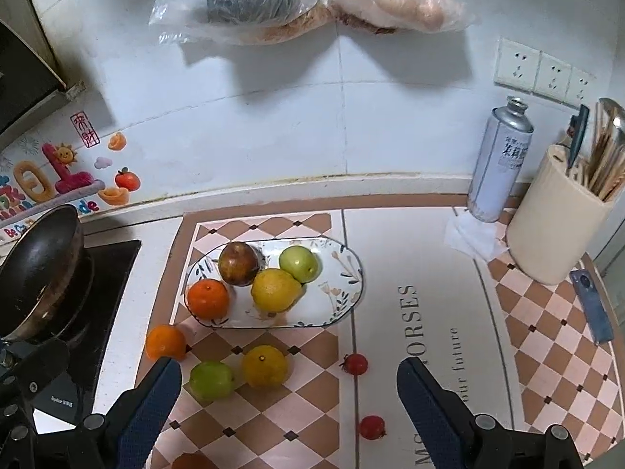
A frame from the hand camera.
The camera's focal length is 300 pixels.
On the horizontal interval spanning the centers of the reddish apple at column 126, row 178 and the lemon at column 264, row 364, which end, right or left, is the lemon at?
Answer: right
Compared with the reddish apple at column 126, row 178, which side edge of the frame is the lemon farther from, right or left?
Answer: left
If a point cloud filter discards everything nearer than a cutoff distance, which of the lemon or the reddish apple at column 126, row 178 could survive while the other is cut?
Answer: the reddish apple
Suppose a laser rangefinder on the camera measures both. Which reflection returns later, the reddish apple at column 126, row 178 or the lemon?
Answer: the reddish apple
